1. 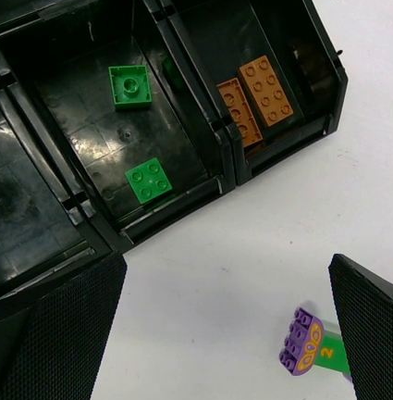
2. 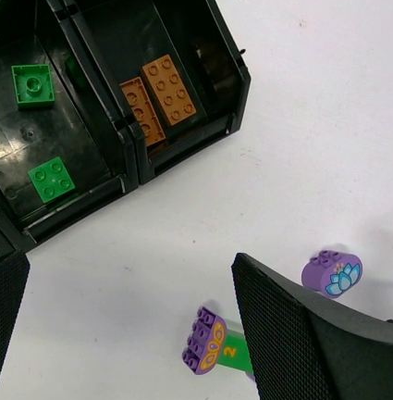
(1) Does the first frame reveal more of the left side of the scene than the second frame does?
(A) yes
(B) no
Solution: (A) yes
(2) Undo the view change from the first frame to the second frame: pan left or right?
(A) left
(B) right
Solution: (A) left
